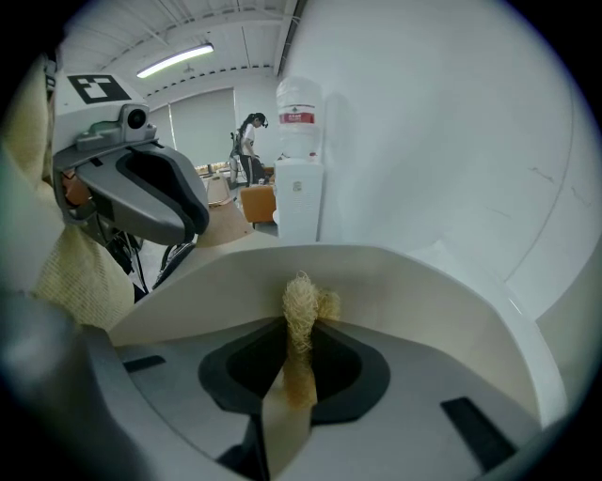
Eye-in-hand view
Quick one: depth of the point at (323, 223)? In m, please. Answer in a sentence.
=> Its depth is about 1.009 meters.
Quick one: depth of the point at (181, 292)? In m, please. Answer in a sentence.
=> Its depth is about 0.080 meters.
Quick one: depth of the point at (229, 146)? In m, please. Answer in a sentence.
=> Its depth is about 2.655 meters.
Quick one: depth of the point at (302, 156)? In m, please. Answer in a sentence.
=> Its depth is about 0.761 meters.
